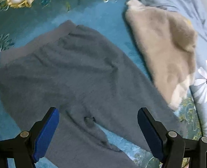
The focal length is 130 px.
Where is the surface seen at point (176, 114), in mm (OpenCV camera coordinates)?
(318, 139, 472)

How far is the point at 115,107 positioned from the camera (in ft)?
1.231

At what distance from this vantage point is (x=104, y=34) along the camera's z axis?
0.399m

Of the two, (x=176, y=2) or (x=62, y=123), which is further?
(x=176, y=2)

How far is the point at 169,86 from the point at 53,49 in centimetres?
44.1

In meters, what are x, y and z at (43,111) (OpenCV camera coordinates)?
(-0.162, 0.076, 0.305)

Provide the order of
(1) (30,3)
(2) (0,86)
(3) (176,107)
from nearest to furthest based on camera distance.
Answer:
1. (2) (0,86)
2. (1) (30,3)
3. (3) (176,107)

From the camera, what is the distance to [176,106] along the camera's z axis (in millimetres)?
450

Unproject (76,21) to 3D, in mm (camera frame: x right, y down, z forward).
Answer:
(-90, -207, 368)

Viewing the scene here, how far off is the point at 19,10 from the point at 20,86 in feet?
0.856

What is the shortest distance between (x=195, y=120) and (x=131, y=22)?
599 millimetres

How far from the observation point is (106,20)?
1.335 ft

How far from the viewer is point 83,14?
1.247 ft

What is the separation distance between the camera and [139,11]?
417 mm

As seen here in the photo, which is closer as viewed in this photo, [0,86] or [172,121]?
[0,86]

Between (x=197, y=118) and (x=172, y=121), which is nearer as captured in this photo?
(x=172, y=121)

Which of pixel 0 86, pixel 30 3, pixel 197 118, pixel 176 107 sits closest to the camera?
pixel 0 86

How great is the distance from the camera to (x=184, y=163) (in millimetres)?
499

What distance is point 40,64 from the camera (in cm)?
30.9

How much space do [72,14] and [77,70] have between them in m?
0.201

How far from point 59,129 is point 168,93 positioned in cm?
41.0

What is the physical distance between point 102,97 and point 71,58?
5.70 inches

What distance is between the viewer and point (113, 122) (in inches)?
14.45
